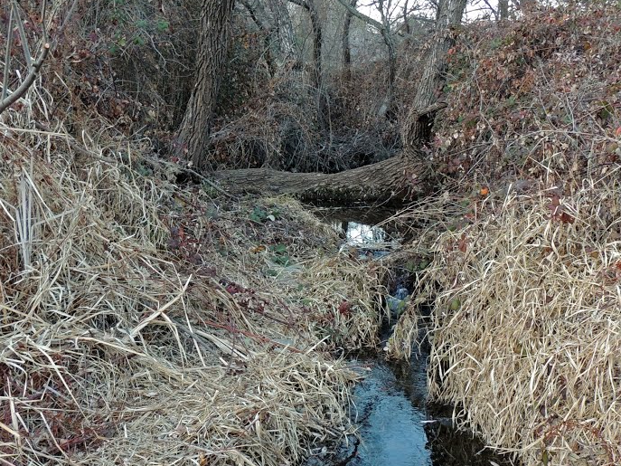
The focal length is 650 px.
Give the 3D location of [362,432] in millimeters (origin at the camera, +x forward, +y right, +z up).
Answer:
(3797, 308, -1173)

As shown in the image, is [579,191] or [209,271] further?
[209,271]

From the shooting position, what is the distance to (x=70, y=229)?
3735 millimetres

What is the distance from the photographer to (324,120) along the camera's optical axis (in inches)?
415

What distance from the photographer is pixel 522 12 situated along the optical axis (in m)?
7.53

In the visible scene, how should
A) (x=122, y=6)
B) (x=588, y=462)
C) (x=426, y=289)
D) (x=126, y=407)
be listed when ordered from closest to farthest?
(x=588, y=462) → (x=126, y=407) → (x=426, y=289) → (x=122, y=6)

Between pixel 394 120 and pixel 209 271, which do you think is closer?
pixel 209 271

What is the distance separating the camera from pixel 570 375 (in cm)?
302

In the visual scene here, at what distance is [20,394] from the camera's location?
9.84ft

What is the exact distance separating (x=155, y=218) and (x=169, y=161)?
1136 millimetres

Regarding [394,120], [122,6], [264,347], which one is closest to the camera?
[264,347]

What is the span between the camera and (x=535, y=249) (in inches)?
146

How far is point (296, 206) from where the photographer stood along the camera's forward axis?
709 centimetres

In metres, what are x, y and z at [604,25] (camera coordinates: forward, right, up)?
(5.82, 2.61, 1.83)

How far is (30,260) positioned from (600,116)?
354 centimetres

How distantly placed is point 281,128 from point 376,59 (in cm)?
407

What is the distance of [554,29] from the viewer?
253 inches

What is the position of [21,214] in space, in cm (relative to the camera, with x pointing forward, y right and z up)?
(354, -156, 10)

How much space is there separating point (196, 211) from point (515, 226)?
251cm

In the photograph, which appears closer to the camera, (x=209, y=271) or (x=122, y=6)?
(x=209, y=271)

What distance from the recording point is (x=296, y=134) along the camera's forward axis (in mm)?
9516

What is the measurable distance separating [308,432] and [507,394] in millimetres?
1114

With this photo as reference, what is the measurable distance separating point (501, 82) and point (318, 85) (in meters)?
4.65
